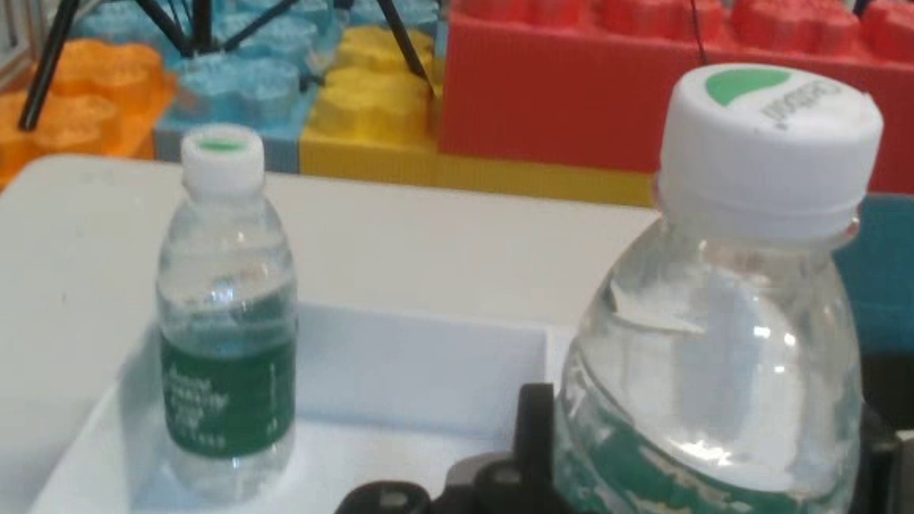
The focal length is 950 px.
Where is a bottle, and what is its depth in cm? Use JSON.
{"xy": [226, 271], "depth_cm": 40.1}
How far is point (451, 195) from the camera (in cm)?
76.6
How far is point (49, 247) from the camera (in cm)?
64.4
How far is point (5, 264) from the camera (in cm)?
62.1
